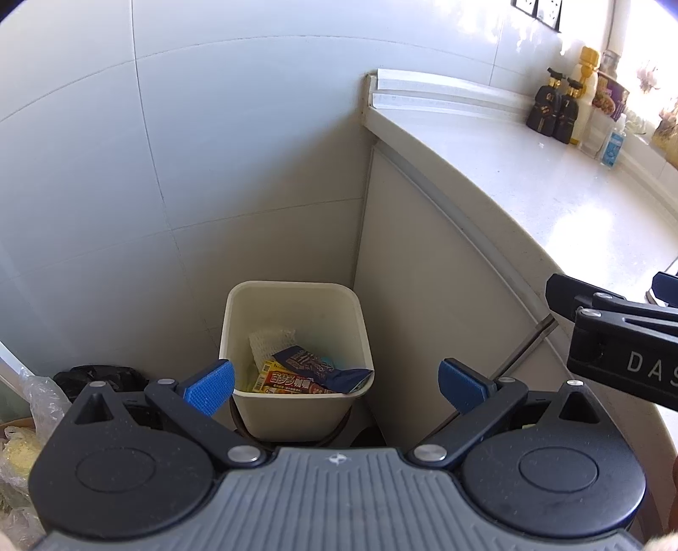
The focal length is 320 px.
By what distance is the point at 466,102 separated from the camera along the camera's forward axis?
0.394 meters

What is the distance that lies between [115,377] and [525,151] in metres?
0.866

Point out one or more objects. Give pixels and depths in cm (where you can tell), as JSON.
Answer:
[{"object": "dark blue wrapper", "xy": [318, 367], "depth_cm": 49.2}, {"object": "cream bin", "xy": [297, 407], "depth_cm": 40.5}, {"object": "yellow-and-red packet", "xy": [293, 384], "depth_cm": 50.2}, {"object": "tiled wall", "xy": [127, 170], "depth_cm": 30.1}, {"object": "cabinet", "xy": [424, 276], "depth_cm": 38.1}, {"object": "white mesh sleeve", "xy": [271, 339]}]

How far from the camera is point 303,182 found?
41.7 centimetres

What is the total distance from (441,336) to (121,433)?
0.361m

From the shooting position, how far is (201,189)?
36.5 centimetres

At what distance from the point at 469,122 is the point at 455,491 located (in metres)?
0.468

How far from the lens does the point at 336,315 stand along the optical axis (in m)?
0.536

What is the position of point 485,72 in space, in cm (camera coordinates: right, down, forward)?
(23.0, -33.4, 36.0)

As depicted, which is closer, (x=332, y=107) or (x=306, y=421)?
(x=332, y=107)

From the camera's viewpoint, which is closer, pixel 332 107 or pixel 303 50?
pixel 303 50

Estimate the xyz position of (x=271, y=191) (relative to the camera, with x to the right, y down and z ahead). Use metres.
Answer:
(-0.091, -0.131, 0.408)

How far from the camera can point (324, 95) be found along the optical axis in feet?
1.096

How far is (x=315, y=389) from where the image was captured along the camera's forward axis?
1.588 ft

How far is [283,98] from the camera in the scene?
32.0 centimetres

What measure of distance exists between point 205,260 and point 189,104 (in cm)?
23.7

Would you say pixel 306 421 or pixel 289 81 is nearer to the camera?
pixel 289 81

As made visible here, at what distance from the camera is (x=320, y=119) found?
35.6 centimetres
